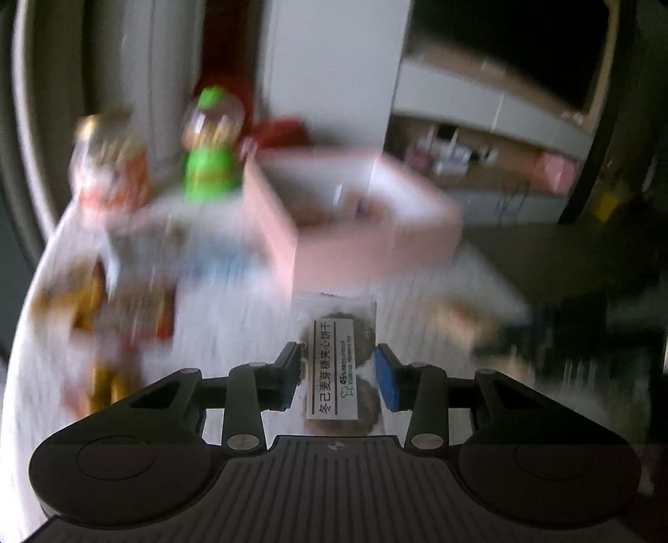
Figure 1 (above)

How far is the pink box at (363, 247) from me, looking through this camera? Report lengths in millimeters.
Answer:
I'd estimate 278 mm.
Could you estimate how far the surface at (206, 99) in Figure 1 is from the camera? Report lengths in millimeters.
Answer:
The camera is 343 mm from the surface at (206, 99) in Figure 1.
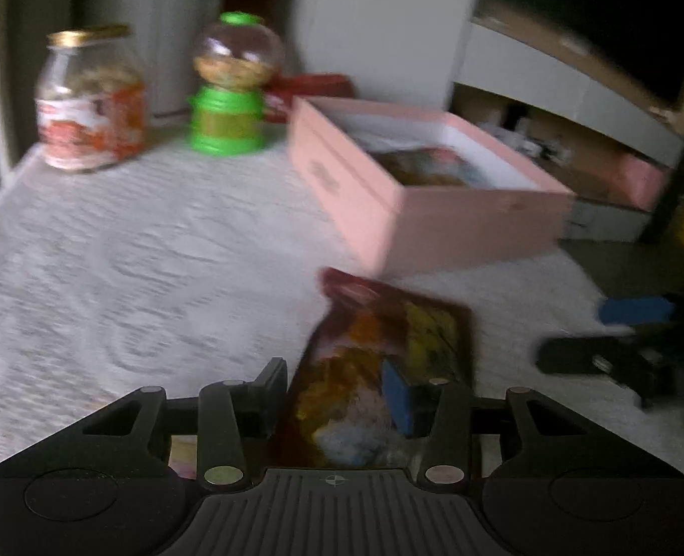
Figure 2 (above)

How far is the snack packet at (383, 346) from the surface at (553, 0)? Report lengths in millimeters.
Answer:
~1486 mm
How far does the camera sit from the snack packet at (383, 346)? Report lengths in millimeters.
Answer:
Roughly 188 mm.
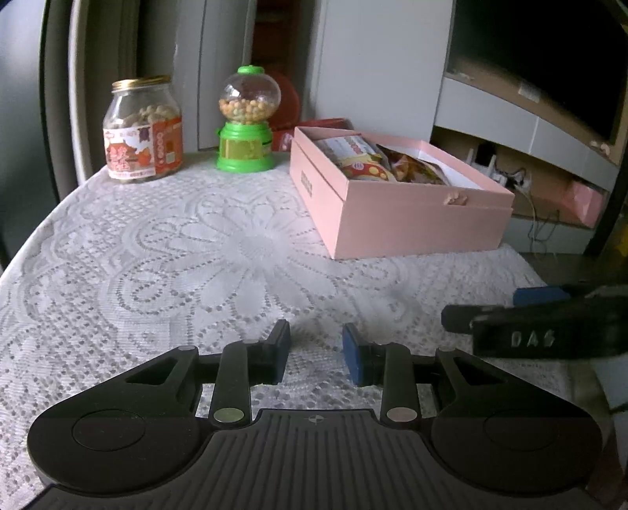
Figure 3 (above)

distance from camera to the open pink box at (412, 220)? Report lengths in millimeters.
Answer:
It's about 232 mm away.
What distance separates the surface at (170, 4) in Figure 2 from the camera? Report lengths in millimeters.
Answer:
Its depth is about 510 mm.
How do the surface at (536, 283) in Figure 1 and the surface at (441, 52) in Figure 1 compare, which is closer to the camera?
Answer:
That's the surface at (441, 52) in Figure 1.
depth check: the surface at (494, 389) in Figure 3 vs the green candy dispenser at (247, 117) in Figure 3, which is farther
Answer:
It's the green candy dispenser at (247, 117) in Figure 3.
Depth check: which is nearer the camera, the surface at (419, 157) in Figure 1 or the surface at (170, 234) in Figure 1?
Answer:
the surface at (170, 234) in Figure 1
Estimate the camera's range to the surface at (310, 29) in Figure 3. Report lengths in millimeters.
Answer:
I'd say 806 mm.
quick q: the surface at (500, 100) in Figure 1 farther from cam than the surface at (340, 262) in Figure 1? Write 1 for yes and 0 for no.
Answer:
1
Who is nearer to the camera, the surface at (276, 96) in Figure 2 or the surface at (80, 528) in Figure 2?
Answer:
Looks like the surface at (80, 528) in Figure 2.
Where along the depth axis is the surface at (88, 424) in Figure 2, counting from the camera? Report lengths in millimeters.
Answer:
The depth is 68 mm.
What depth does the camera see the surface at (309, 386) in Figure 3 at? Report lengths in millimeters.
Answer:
Depth: 141 mm.
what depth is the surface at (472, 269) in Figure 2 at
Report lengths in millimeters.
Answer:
It's about 277 mm away.
